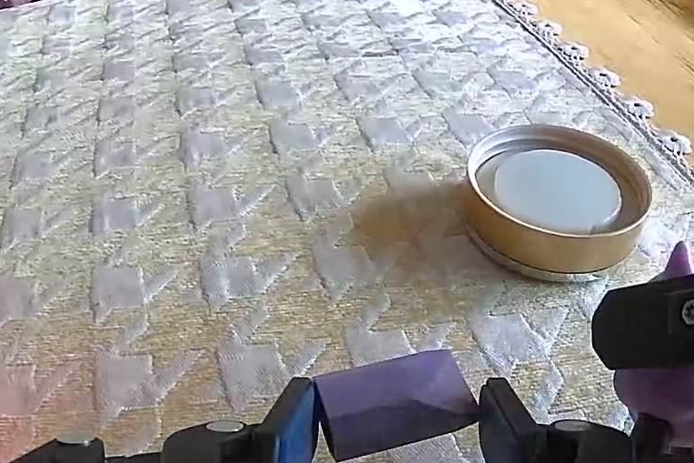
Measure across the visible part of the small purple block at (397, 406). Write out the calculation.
Actual size ≈ 1.9 cm
Edges: (386, 360), (406, 444)
Apparent size = √((406 - 386)² + (444 - 360)²) = 86 px
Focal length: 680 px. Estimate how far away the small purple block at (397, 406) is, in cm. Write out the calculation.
Distance from the camera = focal length × actual size / apparent size = 680 × 1.9 / 86 = 15.0 cm
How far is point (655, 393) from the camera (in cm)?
13.9
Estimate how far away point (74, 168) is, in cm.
29.4
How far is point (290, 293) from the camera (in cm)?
24.3
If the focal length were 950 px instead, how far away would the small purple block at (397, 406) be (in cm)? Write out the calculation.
Distance from the camera = focal length × actual size / apparent size = 950 × 1.9 / 86 = 21.0 cm
